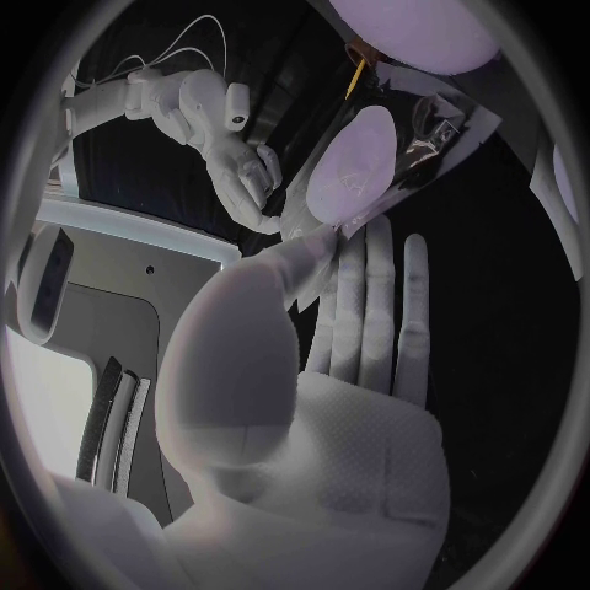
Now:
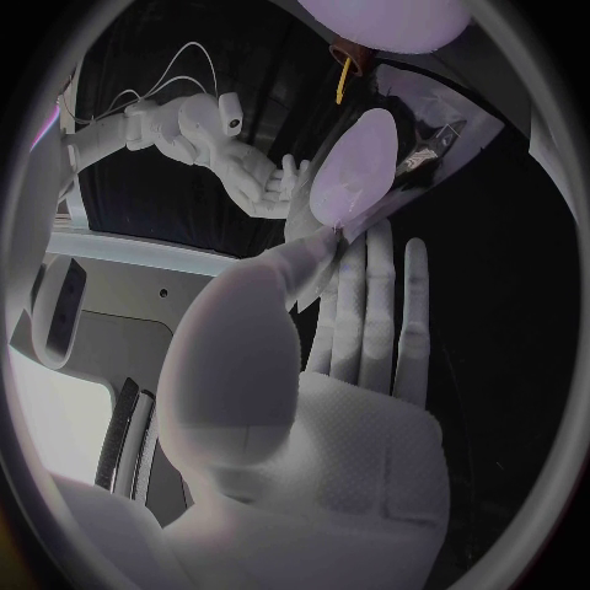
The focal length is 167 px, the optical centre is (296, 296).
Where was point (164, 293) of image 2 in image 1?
[150, 270]
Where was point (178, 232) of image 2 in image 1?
[169, 209]
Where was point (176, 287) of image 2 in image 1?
[163, 264]
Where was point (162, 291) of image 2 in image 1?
[149, 268]
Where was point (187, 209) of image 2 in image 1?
[180, 186]
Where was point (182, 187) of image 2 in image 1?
[177, 163]
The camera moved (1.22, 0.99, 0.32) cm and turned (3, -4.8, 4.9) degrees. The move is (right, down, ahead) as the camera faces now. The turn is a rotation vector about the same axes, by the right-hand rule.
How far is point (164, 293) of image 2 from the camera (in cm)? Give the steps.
In image 1: (150, 270)
Lens distortion: too large to triangulate
Depth ≈ 114.1 cm
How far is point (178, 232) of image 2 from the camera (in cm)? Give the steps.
In image 1: (169, 209)
Lens distortion: too large to triangulate
Depth ≈ 120.4 cm
